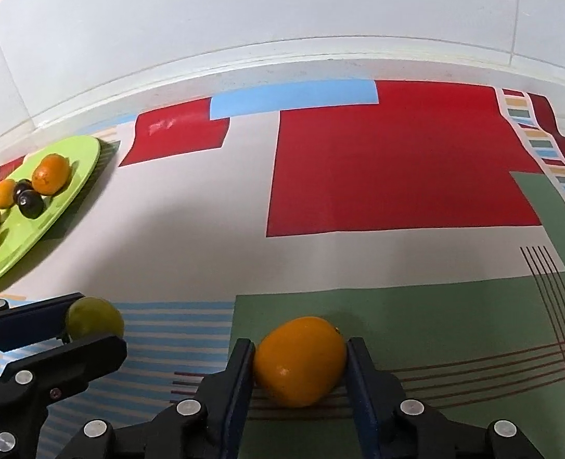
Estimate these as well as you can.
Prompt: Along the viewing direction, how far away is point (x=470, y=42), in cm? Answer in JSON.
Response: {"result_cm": 23.9}

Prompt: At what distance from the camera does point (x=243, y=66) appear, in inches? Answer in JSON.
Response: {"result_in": 10.9}

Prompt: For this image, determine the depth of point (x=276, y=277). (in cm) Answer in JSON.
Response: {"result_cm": 15.6}

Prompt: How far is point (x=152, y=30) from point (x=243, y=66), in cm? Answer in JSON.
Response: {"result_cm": 10.3}

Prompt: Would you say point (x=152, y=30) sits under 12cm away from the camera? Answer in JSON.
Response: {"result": false}

